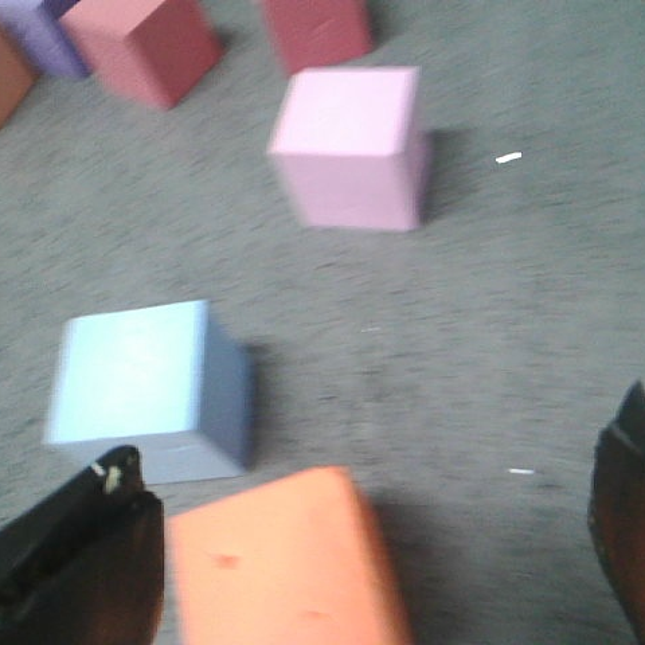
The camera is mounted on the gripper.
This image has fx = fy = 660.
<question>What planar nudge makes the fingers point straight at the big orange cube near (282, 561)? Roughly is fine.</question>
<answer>28 mm to the left; 86 mm down</answer>
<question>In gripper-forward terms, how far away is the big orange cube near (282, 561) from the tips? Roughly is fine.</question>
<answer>~80 mm</answer>
